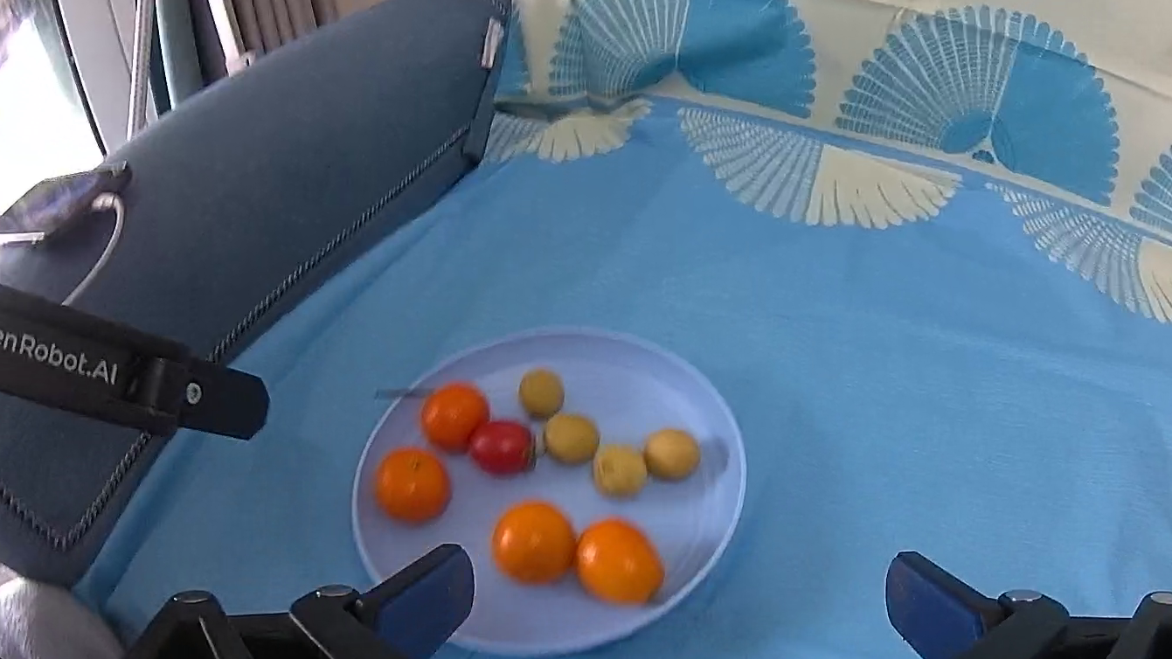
Sorting detections by x ascending, would the dark blue cushion @ x=301, y=159 come before or after an object sitting exactly at the image centre? before
If the robot grabbed at the view's centre and missed the dark blue cushion @ x=301, y=159, on which side of the dark blue cushion @ x=301, y=159 did that attempt land, left or right? right
